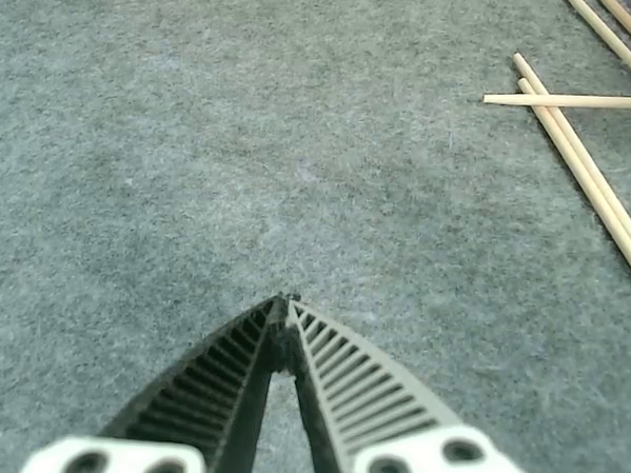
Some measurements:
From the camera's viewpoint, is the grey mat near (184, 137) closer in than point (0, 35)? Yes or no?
yes

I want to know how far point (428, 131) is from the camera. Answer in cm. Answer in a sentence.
From the viewpoint of this photo, point (428, 131) is 24.8 centimeters away.

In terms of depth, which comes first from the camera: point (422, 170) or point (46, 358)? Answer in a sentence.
Of point (422, 170) and point (46, 358), the lower depth value goes to point (46, 358).

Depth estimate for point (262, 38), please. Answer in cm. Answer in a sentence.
From where the picture was taken, point (262, 38) is about 28.9 centimeters away.

